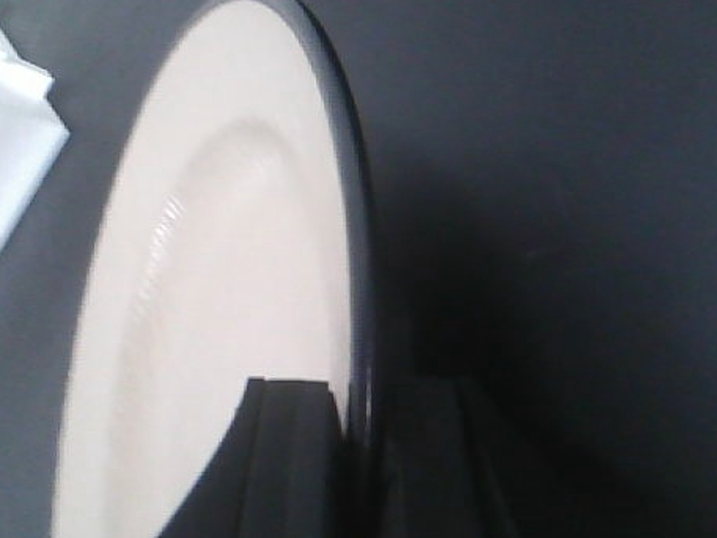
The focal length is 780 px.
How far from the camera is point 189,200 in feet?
0.718

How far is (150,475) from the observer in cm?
22.3

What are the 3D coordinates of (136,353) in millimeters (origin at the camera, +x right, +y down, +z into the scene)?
(-69, 26, 245)

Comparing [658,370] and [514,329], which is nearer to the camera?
[658,370]

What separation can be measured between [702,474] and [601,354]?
2.9 cm

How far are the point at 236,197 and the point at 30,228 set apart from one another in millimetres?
265

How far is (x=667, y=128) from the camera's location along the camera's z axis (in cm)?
16.2

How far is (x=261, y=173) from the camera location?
183mm

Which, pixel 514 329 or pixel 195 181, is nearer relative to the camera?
pixel 514 329

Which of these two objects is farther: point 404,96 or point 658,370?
point 404,96

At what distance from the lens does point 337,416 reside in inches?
3.98

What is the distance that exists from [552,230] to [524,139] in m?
0.027

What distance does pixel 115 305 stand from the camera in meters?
0.257

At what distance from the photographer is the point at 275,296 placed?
0.570 ft

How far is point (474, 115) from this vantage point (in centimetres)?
20.3

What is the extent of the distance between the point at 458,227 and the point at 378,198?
37 mm

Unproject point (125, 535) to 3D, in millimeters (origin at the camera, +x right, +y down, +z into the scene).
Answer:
(-65, 74, 223)

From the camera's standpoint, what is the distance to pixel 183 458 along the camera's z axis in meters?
0.209

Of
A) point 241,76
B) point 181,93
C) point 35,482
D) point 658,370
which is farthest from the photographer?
point 35,482

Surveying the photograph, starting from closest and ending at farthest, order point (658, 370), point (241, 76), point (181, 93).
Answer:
1. point (658, 370)
2. point (241, 76)
3. point (181, 93)

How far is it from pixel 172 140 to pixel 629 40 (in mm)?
126

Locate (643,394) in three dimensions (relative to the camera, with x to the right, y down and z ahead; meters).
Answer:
(0.054, 0.024, 0.150)

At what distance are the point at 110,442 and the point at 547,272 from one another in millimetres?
149
